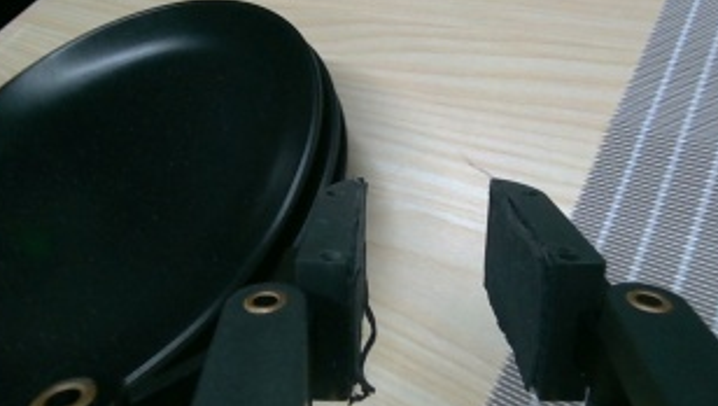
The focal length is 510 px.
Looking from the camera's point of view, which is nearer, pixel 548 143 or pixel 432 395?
pixel 432 395

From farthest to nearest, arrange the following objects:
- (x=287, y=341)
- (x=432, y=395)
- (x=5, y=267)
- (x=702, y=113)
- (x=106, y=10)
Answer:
(x=106, y=10)
(x=5, y=267)
(x=702, y=113)
(x=432, y=395)
(x=287, y=341)

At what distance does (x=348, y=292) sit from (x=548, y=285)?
29 millimetres

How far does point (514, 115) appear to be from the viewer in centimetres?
21.2

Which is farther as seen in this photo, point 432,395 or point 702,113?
point 702,113

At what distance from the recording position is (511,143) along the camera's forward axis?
0.670 ft

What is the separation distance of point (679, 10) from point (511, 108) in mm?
88

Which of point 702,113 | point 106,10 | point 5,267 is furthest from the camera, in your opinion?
point 106,10

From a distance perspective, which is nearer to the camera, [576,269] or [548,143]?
[576,269]

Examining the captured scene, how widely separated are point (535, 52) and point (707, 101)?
74 mm

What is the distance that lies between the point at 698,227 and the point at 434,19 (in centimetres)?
16.5

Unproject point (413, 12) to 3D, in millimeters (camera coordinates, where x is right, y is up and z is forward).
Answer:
(30, 105, 275)

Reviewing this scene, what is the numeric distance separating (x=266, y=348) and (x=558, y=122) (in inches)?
6.92

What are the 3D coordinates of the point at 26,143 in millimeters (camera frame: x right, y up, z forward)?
(-172, 31, 270)

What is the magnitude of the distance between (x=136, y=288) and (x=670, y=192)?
20.5 centimetres

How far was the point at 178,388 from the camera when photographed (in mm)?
64

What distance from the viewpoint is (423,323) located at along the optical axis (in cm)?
17.5

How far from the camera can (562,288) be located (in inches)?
2.84

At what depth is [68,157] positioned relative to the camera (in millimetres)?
263

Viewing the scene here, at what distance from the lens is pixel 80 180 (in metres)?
0.253

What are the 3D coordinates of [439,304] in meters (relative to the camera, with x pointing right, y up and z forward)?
(0.028, -0.035, 0.177)

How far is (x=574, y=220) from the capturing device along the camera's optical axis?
176mm

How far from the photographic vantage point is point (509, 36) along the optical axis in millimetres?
240
